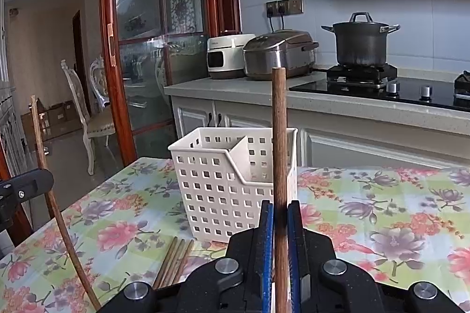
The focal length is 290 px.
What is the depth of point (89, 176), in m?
2.332
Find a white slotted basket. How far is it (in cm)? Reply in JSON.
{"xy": [223, 167], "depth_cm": 33.4}
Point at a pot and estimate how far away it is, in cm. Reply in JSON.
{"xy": [361, 40], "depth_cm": 92.4}
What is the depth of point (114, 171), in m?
2.416
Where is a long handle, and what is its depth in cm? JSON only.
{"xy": [278, 74], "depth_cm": 12.1}
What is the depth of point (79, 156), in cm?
286.5
